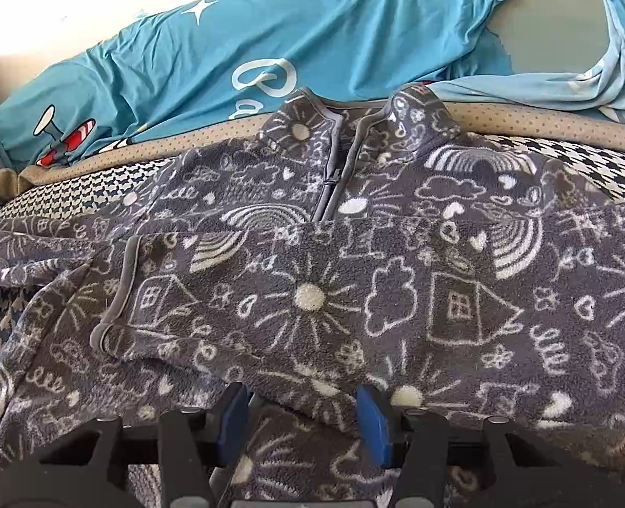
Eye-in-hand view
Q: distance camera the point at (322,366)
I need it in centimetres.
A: 16.5
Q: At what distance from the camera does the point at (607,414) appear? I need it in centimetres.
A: 10.2
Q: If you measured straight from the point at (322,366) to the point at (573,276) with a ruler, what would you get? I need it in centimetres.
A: 13.5
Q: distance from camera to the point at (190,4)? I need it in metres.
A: 0.380
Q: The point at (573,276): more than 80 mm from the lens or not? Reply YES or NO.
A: YES
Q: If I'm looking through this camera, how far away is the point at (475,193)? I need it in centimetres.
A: 23.5
